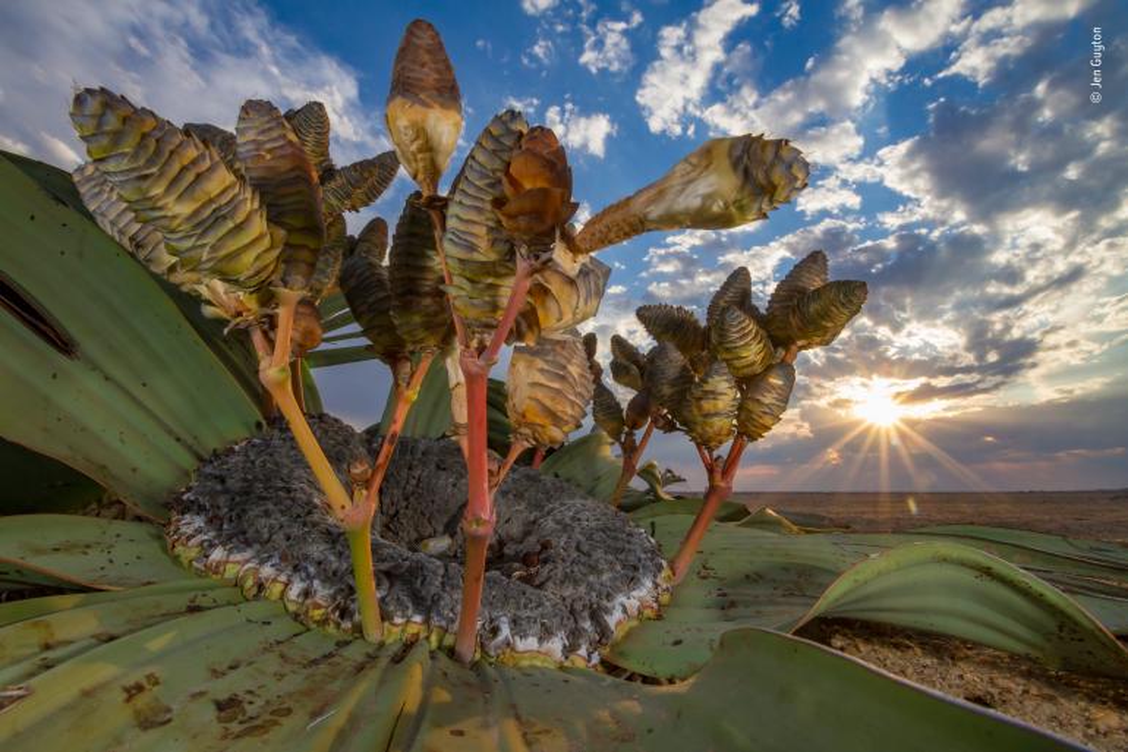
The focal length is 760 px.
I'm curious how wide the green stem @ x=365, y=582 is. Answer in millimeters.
7 mm
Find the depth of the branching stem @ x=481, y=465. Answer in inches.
10.0 in
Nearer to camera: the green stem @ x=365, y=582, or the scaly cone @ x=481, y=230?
the scaly cone
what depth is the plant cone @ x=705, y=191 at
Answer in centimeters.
19.9 cm
